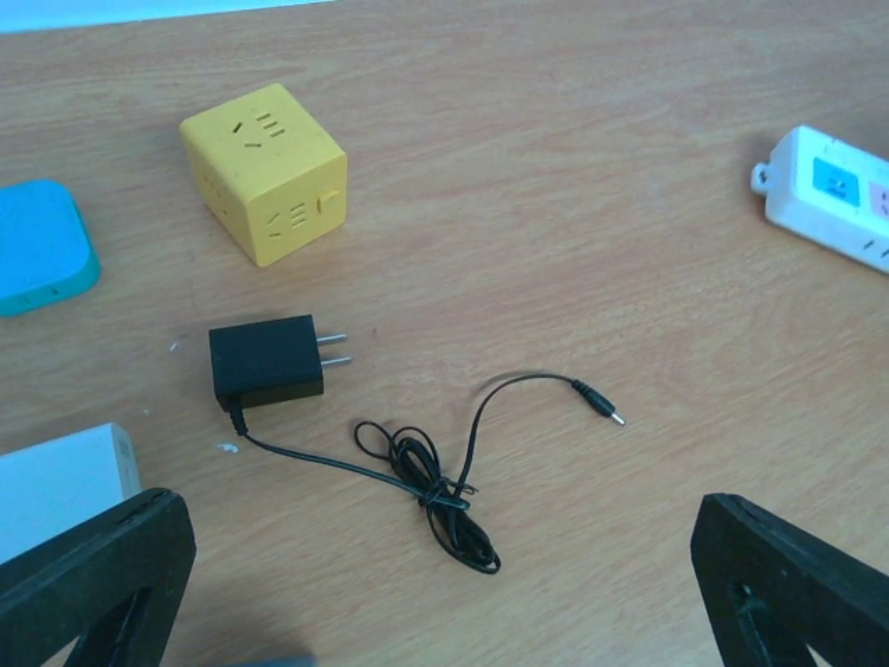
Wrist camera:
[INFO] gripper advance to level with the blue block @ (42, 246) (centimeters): 18.1
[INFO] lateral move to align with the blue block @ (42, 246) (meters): left: 0.199
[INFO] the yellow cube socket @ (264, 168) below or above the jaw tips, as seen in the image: above
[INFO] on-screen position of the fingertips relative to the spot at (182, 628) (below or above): above
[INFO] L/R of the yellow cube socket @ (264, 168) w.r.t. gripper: left
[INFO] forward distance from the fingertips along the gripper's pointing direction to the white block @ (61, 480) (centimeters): 9.1
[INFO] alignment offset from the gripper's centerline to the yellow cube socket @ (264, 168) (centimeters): left: 8.6; up: 2.9
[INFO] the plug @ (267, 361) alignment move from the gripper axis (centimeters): left: 8.2; down: 5.0
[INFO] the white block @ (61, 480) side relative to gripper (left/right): left
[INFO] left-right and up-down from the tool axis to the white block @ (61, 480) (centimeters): left: 15.0; down: 7.3
